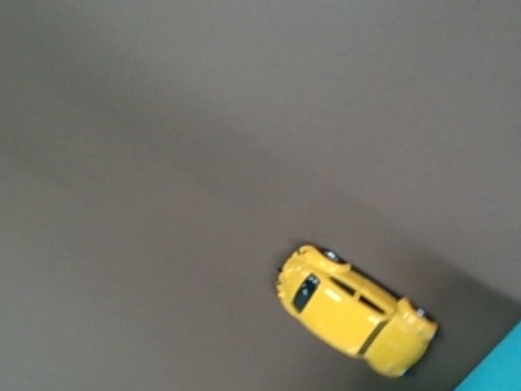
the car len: 107 mm
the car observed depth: 364 mm
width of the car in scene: 50 mm
